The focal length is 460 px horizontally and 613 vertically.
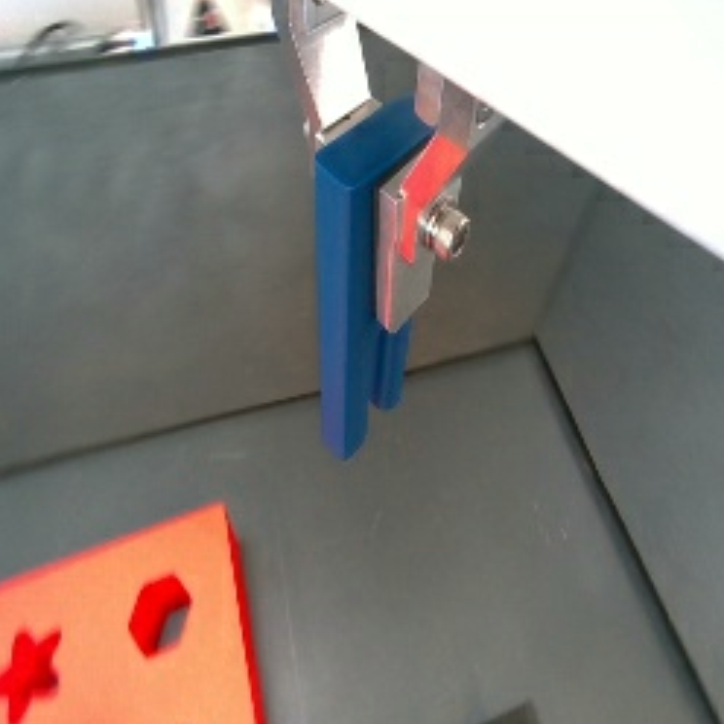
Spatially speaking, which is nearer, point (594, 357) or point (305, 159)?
point (305, 159)

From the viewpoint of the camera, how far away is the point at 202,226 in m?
0.346

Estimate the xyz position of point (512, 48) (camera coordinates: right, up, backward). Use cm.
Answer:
(2.3, 3.7, -7.1)

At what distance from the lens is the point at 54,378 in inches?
13.39

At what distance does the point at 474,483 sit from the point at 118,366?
287mm

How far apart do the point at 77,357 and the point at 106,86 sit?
15.1 centimetres

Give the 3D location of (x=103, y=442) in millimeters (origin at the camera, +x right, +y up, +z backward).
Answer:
(-205, -48, -355)

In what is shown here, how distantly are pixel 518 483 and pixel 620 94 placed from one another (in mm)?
327

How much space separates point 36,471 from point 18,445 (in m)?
0.021

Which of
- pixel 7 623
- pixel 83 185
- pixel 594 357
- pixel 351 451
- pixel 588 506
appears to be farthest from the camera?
pixel 594 357

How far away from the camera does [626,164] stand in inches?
2.59

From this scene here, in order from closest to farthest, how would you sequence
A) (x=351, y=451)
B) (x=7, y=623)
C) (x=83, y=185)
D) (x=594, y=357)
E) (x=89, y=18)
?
(x=351, y=451), (x=7, y=623), (x=83, y=185), (x=594, y=357), (x=89, y=18)

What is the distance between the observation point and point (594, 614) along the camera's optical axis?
318 millimetres

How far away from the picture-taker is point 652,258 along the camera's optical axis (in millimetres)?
367

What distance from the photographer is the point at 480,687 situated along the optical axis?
0.966 ft

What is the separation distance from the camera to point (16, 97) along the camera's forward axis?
0.310 metres

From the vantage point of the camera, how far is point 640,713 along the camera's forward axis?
0.291 metres

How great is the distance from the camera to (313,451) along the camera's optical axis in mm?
368

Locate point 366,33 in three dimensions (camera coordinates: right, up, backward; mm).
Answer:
(3, 190, -350)

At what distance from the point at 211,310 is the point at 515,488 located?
0.857ft

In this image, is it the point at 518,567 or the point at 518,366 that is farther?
the point at 518,366

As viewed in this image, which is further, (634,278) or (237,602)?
(634,278)

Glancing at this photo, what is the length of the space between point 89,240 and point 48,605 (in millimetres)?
190
